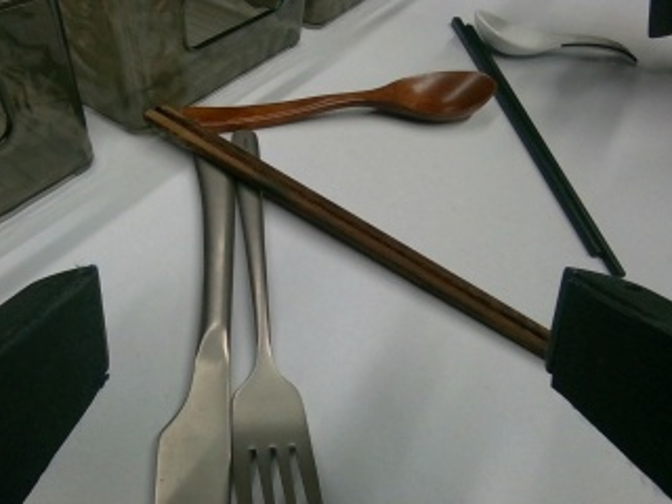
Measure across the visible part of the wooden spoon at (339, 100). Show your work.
Actual span ≈ 17.1 cm
Endpoints: (185, 108), (491, 94)
Span in the image = √((491 − 185)² + (108 − 94)²) = 306 px
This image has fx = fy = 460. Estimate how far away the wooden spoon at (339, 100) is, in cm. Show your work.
Depth = focal length × actual span ÷ span in the image = 460 × 17.1 ÷ 306 = 25.7 cm
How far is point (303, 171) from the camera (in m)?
0.223
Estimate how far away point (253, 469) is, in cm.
13.1
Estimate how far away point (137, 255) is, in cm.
18.0
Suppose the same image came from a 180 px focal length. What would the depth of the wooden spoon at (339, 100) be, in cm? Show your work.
Depth = focal length × actual span ÷ span in the image = 180 × 17.1 ÷ 306 = 10.1 cm
